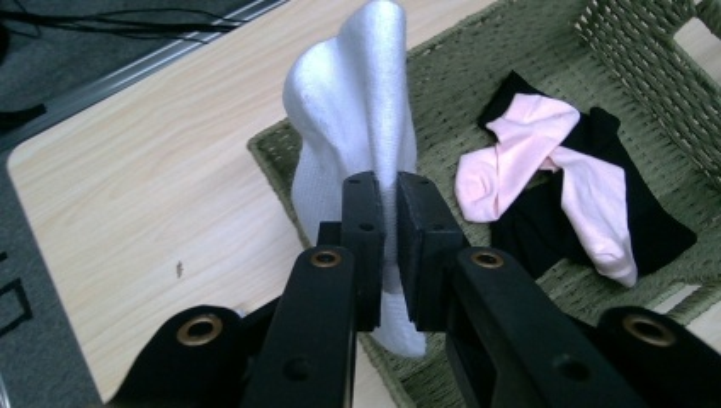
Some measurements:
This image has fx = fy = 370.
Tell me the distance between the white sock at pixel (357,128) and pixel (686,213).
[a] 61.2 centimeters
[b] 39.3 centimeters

b

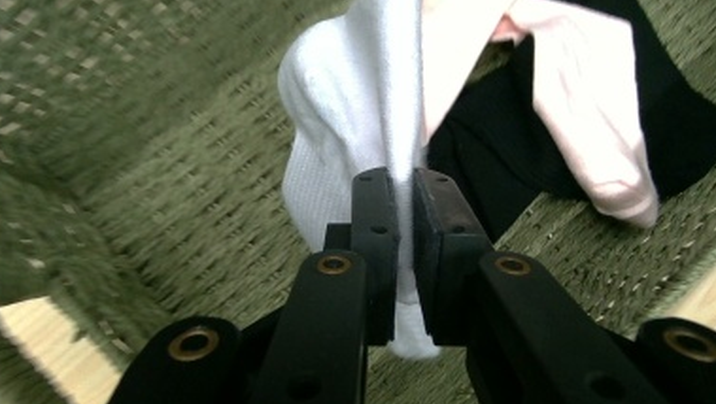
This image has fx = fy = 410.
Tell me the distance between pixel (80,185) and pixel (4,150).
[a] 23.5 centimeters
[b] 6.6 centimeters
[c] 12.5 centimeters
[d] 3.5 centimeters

d

